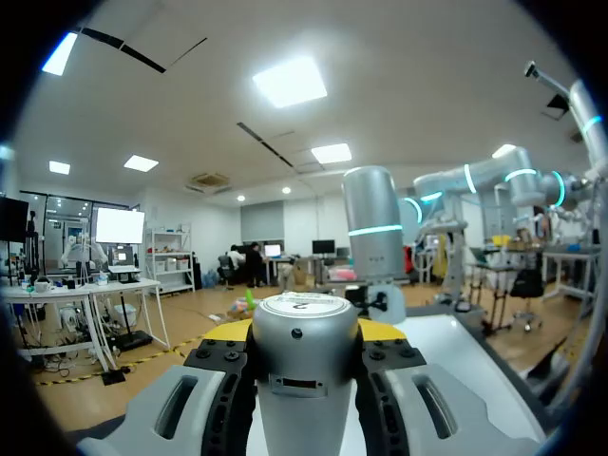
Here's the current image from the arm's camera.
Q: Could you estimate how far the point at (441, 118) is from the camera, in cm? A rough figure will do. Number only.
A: 196
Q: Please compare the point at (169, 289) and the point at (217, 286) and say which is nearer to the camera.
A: point at (169, 289)
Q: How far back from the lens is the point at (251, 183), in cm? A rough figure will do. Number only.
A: 451
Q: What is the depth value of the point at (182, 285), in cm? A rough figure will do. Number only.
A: 412
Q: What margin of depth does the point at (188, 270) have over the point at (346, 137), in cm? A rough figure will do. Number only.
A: 149
